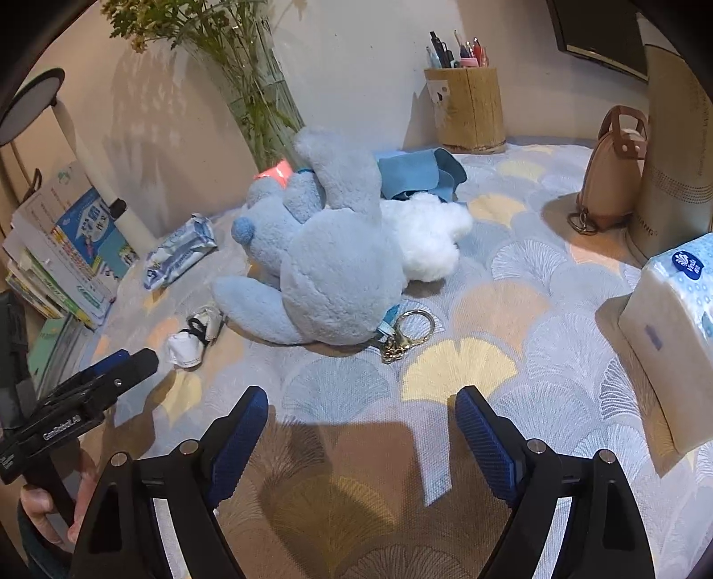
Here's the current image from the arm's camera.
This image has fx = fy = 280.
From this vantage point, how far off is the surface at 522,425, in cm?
10.2cm, roughly.
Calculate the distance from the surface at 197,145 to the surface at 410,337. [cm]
It's about 44.6cm.
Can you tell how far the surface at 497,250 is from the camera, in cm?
Estimated at 16.9cm.
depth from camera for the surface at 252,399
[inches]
The surface at 252,399 sits about 4.0in away.
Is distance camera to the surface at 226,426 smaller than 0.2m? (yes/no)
yes
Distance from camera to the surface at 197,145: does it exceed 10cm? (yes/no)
yes
